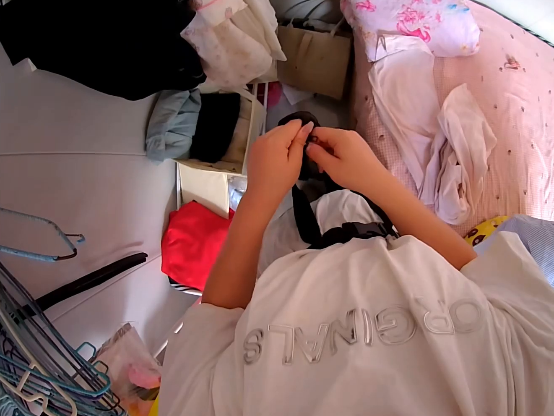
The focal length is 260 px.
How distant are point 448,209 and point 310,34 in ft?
2.823

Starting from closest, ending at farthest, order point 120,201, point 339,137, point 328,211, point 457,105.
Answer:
point 339,137, point 328,211, point 457,105, point 120,201

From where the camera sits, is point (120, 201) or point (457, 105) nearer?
point (457, 105)

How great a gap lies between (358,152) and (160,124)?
0.764 m

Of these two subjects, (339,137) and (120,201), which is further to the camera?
(120,201)

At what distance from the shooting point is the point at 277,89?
1.171m

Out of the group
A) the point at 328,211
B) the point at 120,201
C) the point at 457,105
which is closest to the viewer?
the point at 328,211

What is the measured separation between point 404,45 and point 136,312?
1187 millimetres

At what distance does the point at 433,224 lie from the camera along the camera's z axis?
0.273 m

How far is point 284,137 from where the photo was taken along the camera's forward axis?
0.280 metres

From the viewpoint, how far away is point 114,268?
712mm

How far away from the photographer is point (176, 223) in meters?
0.955

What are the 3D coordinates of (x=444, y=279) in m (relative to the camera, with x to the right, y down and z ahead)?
(0.136, 0.060, 0.173)

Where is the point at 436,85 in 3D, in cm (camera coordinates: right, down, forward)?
(47.8, -38.6, 61.4)

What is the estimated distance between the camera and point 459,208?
0.533 metres

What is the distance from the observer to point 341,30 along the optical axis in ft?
2.891

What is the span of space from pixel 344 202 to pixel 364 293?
228mm

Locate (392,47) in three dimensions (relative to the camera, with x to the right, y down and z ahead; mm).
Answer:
(297, -441, 548)

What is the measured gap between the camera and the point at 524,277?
155mm

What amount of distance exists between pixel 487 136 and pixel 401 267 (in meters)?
0.630

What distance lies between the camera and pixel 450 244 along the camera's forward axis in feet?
0.883

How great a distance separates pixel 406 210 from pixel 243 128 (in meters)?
0.726

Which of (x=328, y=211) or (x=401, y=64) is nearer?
(x=328, y=211)
